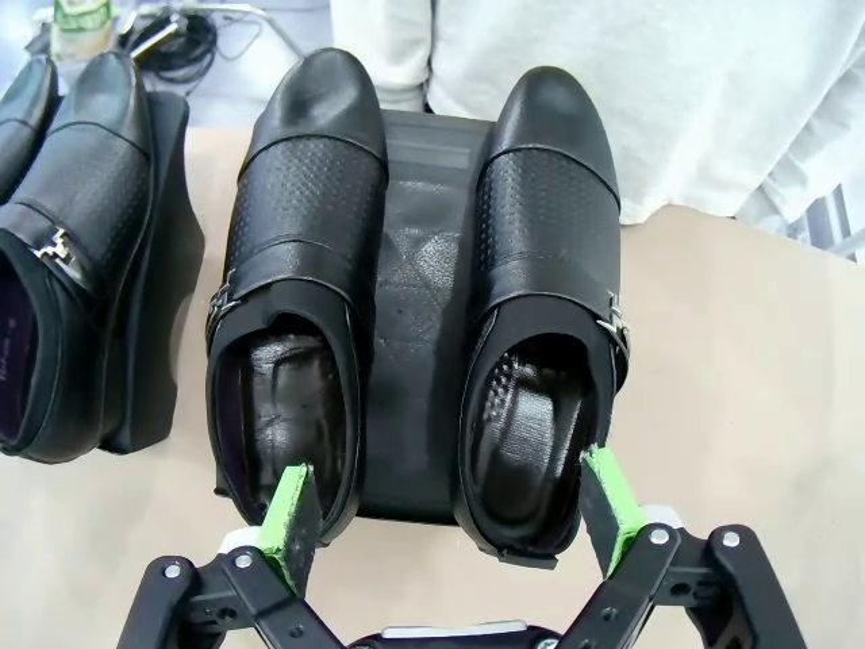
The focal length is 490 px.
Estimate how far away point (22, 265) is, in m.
0.18
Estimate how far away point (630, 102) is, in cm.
32.0
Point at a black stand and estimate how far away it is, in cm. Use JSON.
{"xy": [166, 273], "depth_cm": 30.5}
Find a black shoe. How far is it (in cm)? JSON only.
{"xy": [292, 310], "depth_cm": 18.7}
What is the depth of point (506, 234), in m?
0.22
